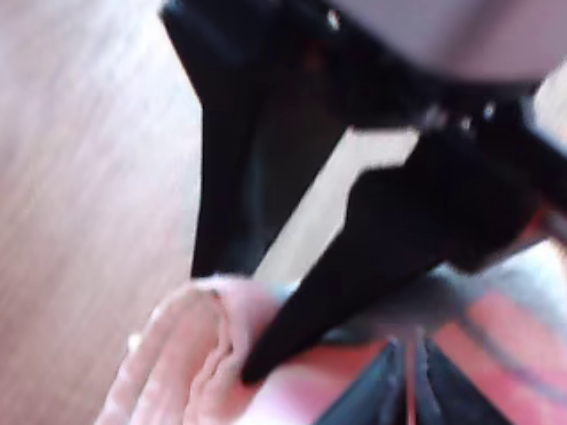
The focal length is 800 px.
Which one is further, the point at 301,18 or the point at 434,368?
the point at 301,18

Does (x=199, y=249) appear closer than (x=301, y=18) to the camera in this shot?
No

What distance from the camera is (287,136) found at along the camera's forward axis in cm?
19.6

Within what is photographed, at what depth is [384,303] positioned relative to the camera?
21.7 cm

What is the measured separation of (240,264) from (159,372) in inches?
1.35

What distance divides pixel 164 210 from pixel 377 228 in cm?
12.2

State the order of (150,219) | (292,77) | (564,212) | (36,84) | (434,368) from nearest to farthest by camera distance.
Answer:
1. (434,368)
2. (564,212)
3. (292,77)
4. (150,219)
5. (36,84)

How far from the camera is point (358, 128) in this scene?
0.565 feet

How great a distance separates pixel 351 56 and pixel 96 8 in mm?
217

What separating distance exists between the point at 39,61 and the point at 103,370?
0.478 feet

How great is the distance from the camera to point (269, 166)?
0.650ft

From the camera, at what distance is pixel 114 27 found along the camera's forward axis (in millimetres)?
337

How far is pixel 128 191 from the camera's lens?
27.6cm

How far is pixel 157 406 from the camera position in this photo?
196 millimetres

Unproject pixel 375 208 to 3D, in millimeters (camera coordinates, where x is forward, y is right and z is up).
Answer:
(157, 18, 1)

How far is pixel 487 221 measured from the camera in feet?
0.517

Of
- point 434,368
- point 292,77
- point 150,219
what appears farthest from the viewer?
point 150,219

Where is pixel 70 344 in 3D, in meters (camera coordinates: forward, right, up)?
(0.238, -0.060, -0.037)

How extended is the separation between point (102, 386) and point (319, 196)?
3.52 inches

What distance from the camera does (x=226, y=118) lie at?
0.186 meters

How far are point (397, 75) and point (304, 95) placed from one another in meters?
0.038

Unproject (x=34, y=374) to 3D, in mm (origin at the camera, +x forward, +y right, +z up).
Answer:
(233, -67, -44)
